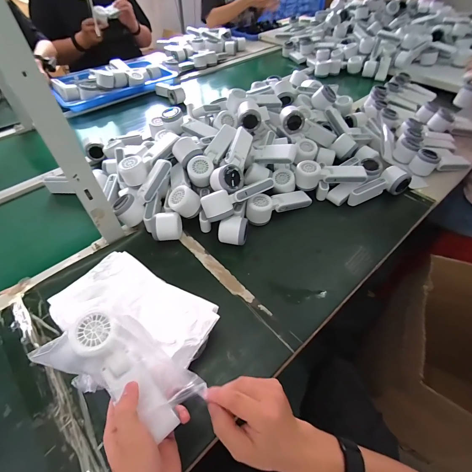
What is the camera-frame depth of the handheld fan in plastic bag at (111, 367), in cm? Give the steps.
Edge pixels: (50, 341), (178, 425)
Real size across the view ≈ 18.2 cm
Size in pixels = √((178 - 50)² + (425 - 341)²) = 153 px
Focal length ≈ 270 px
Distance from the camera = focal length × real size / size in pixels = 270 × 18.2 / 153 = 32.1 cm
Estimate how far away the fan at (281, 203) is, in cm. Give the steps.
Edge pixels: (246, 216), (304, 192)
Real size across the view ≈ 14.7 cm
Size in pixels = √((304 - 246)² + (216 - 192)²) = 63 px
Distance from the camera = focal length × real size / size in pixels = 270 × 14.7 / 63 = 63.0 cm
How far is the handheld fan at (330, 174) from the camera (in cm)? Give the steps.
Edge pixels: (295, 182), (365, 170)
Real size across the view ≈ 17.5 cm
Size in pixels = √((365 - 295)² + (182 - 170)²) = 71 px
Distance from the camera = focal length × real size / size in pixels = 270 × 17.5 / 71 = 66.5 cm
